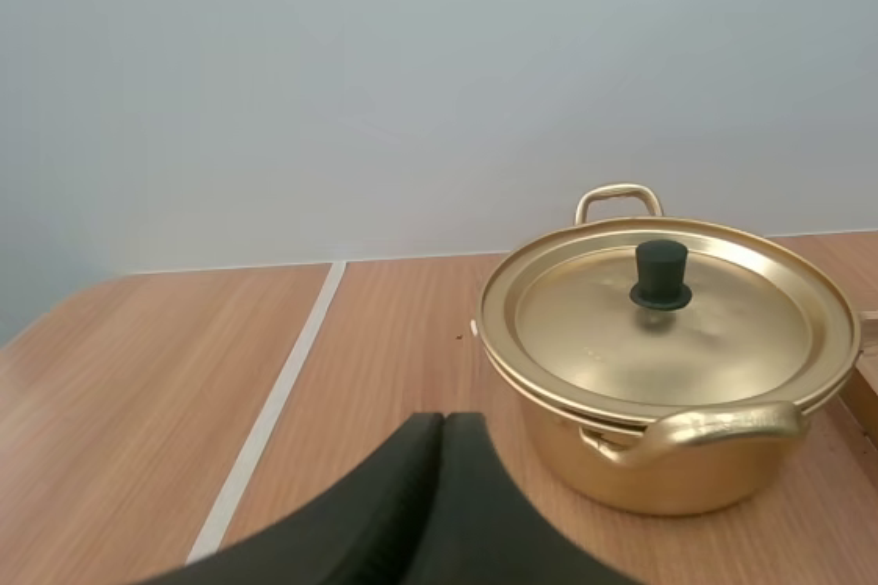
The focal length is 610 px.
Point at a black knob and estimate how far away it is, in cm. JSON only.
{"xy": [659, 288], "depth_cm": 27.1}
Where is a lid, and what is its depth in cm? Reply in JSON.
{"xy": [628, 319], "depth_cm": 27.0}
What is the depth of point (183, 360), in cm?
39.5
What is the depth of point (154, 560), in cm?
26.3
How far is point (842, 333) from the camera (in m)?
0.26
